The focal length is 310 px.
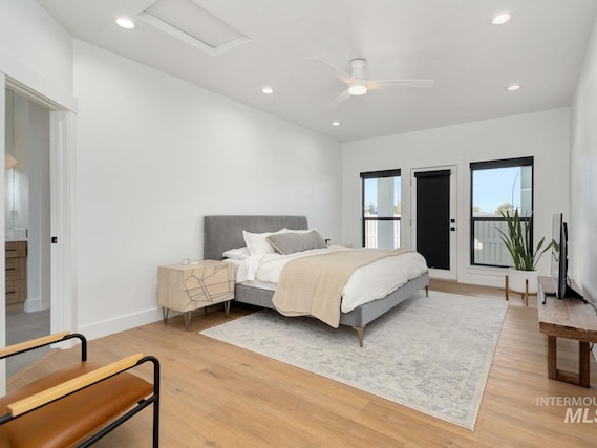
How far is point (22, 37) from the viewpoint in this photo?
2.28m

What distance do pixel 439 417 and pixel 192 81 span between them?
4073 millimetres

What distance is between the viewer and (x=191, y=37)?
9.69 ft

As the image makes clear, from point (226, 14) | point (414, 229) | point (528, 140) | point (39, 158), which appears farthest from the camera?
point (414, 229)

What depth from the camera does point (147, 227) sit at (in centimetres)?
344

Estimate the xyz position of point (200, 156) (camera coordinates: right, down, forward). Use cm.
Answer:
(-124, -85, 399)

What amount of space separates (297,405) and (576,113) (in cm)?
457

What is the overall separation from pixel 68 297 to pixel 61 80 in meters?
1.89

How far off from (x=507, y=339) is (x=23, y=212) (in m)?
5.91

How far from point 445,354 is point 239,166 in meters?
3.43

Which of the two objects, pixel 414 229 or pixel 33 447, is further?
pixel 414 229

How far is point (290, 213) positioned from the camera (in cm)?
548

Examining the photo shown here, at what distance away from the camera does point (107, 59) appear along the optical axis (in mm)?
3137

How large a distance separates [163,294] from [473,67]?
4.13 m

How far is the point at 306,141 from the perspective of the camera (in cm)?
587

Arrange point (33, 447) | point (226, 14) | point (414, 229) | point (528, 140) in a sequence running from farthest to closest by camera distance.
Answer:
point (414, 229)
point (528, 140)
point (226, 14)
point (33, 447)

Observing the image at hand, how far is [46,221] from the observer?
13.1 feet

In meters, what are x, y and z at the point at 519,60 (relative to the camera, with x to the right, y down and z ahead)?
(2.28, -1.69, 3.18)

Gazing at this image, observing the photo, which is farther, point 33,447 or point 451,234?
point 451,234

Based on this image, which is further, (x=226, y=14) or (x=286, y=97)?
(x=286, y=97)

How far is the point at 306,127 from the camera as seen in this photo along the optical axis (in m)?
5.79

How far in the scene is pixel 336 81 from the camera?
371 cm

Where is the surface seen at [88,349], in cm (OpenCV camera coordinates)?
(-182, 109, 274)
